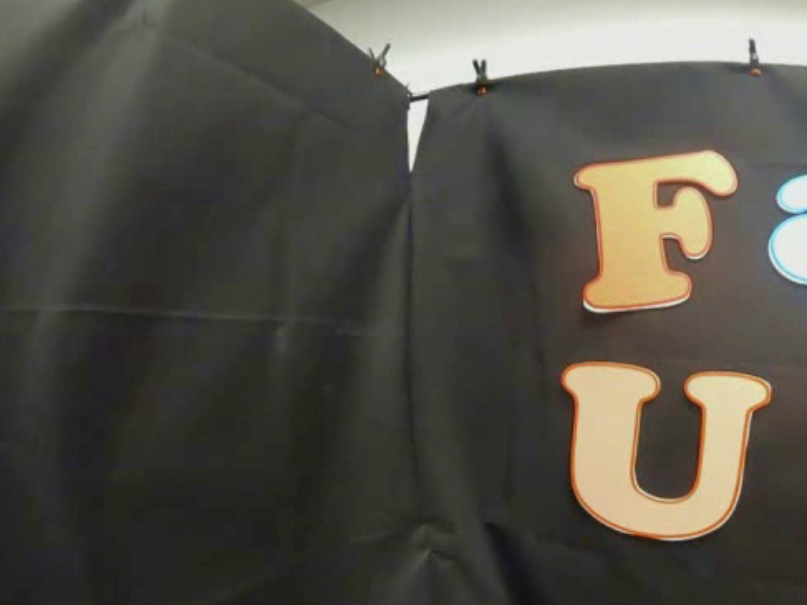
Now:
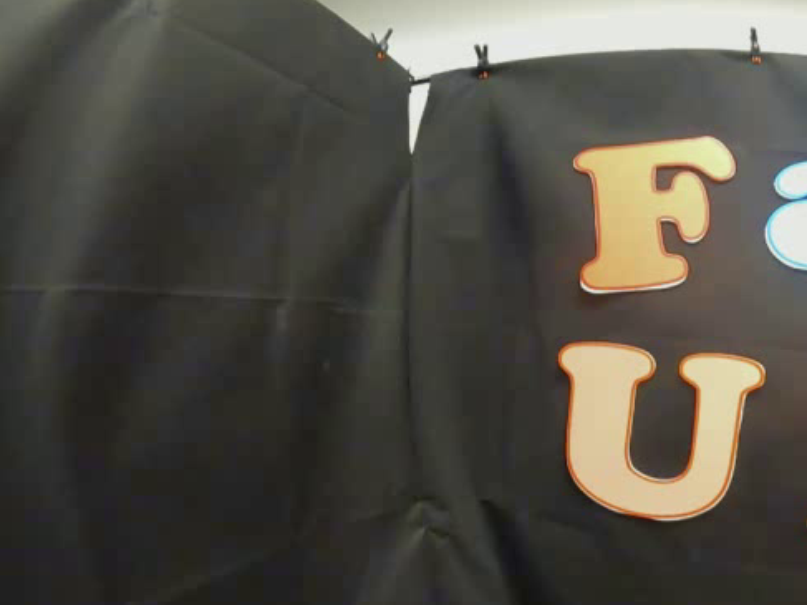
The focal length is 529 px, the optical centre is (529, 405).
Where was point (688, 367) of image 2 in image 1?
[693, 386]
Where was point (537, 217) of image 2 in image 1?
[539, 235]
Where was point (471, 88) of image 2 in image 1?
[470, 104]
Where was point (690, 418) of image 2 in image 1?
[696, 437]
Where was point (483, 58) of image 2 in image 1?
[481, 74]
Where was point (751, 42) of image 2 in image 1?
[750, 53]
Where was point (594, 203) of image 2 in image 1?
[595, 220]
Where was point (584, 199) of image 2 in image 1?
[585, 216]
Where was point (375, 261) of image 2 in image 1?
[375, 280]
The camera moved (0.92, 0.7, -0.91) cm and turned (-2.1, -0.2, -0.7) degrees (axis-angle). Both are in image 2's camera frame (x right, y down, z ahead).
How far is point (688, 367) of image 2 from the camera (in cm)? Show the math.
Same point in image 1: (693, 386)
Lens distortion: small
Without the rotation = (693, 386) rotated by (2.1, 0.2, 0.7) degrees = (696, 369)
Shift in x = 696 - 688 = 8 px, too small to triangulate
Depth ≈ 78.5 cm
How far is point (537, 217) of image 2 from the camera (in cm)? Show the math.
Same point in image 1: (539, 235)
Lens distortion: too large to triangulate
Depth ≈ 86.7 cm
